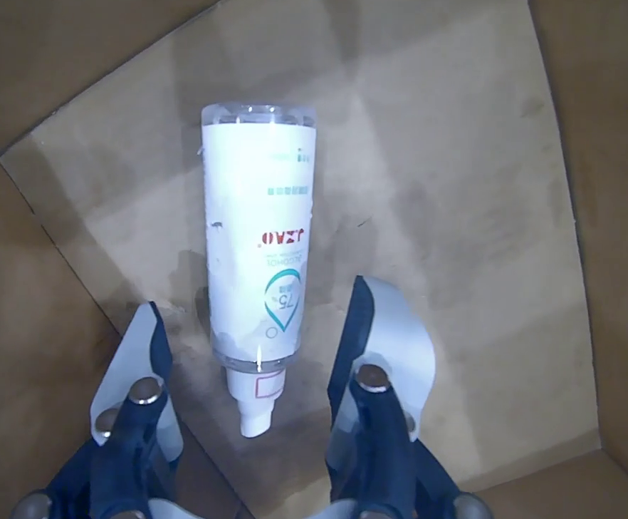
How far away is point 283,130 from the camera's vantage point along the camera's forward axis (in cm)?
10.3

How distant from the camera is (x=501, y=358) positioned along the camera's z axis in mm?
181

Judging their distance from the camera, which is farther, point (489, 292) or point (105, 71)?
point (489, 292)

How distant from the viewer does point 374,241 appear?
15.8 centimetres

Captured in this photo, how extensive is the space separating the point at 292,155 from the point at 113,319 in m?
0.123

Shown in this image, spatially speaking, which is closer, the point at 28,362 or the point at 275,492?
the point at 28,362

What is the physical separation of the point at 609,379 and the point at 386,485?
0.583ft

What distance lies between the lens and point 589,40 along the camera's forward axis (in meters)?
0.111

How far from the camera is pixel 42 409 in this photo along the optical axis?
10.4 centimetres

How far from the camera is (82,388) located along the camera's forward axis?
12.5cm

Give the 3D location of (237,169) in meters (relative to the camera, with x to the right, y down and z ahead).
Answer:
(-0.023, -0.026, 0.102)

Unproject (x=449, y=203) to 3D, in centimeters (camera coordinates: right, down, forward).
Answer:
(5.7, -2.2, 15.6)

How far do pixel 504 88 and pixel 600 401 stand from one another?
0.171 m

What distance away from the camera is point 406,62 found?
0.138 m

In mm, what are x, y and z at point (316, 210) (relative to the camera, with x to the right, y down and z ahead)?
(0, -19, 152)

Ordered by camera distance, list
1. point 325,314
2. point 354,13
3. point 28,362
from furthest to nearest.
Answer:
1. point 325,314
2. point 354,13
3. point 28,362

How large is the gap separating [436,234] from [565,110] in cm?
6.4

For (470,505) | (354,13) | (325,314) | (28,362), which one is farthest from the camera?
(325,314)

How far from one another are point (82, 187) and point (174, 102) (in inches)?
2.18

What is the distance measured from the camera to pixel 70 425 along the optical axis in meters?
0.112

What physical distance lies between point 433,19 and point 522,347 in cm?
15.3

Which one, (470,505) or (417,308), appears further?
(417,308)

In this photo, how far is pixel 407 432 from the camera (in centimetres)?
7.5
